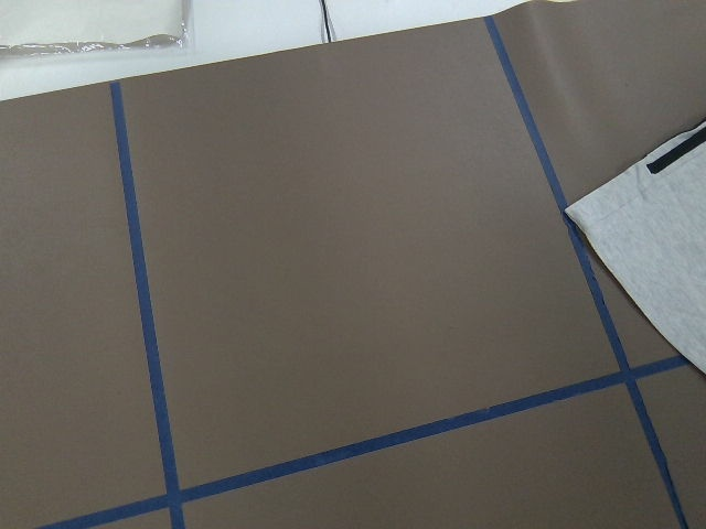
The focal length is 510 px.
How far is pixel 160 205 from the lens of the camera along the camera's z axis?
485mm

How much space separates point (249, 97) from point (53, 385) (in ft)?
1.06

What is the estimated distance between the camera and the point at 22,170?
0.49m

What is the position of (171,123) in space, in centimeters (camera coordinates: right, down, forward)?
(-18.1, -14.3, 51.0)

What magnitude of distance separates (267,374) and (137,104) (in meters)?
0.30

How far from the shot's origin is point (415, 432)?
1.442 feet

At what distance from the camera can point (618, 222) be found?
0.50 m

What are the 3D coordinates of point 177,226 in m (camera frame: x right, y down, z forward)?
(-0.165, -0.038, 0.480)

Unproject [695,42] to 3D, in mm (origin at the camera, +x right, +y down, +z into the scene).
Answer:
(384, -253, 572)

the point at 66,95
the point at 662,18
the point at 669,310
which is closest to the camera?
the point at 669,310

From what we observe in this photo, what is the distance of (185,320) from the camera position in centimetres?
45.6

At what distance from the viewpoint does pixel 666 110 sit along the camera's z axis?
0.55 metres

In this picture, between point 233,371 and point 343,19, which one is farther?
point 343,19

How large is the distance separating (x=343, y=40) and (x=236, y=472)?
17.32 inches

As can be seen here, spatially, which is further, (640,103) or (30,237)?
(640,103)

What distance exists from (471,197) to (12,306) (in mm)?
433

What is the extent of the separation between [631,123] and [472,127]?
170 millimetres

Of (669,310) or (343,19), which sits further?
(343,19)

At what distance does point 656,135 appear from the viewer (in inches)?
21.11

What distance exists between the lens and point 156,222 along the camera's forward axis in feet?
1.57

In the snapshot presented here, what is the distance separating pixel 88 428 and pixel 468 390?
0.32 metres

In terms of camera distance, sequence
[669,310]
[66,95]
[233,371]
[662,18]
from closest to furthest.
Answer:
[233,371] < [669,310] < [66,95] < [662,18]

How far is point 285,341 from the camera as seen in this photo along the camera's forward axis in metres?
0.46
